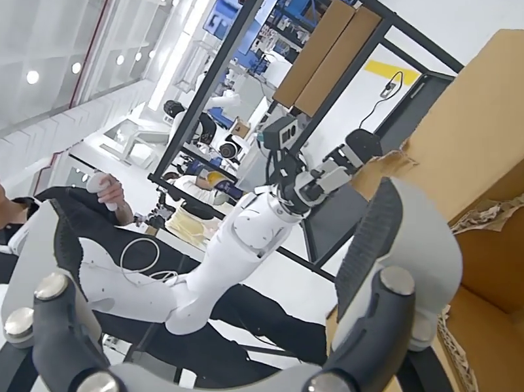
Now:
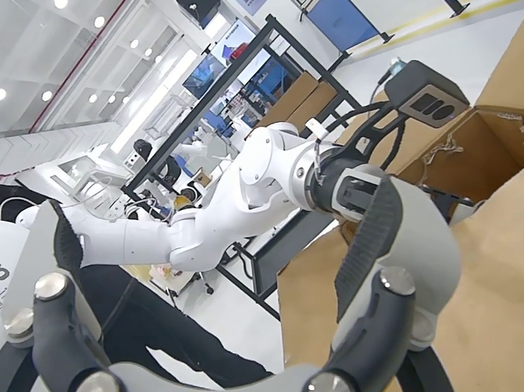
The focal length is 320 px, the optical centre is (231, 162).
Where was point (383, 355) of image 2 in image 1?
on the gripper
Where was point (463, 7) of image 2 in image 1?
out of view
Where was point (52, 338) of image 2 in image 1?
on the gripper
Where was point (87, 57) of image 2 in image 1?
[105, 19]
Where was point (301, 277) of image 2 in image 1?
hidden
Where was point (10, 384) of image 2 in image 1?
on the gripper
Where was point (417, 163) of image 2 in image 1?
out of view
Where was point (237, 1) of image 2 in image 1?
out of view
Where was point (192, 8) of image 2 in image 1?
out of view
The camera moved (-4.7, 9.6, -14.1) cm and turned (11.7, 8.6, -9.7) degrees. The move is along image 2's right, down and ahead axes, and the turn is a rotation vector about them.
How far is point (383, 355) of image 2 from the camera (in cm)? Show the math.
Same point in image 1: it moves with the camera, so can't triangulate
Estimated depth ≈ 6.3 cm
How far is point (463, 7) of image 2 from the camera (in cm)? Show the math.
Same point in image 1: out of view, so can't triangulate
Estimated depth ≈ 249.4 cm
